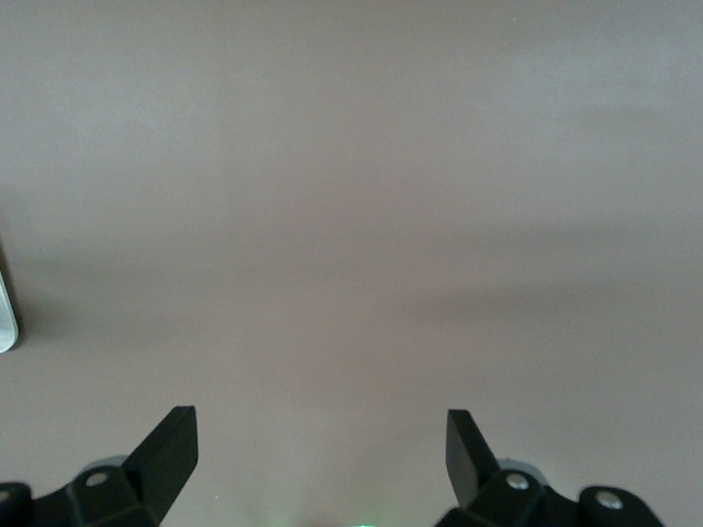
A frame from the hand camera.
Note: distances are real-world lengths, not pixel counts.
How far are the spot at pixel column 590, row 184 and the spot at pixel column 285, row 444 from each other? A rough figure will do. Reply in plain English.
roughly 56 cm
So how far away from us is the spot at pixel column 264, row 486 in this picture? A rough figure will do. Reply in plain English.
The depth is 65 cm.
I want to know how far the spot at pixel column 336, row 291 is from the spot at pixel column 193, row 142. A rough figure will do. Reply in plain English.
Best guess: 26 cm.
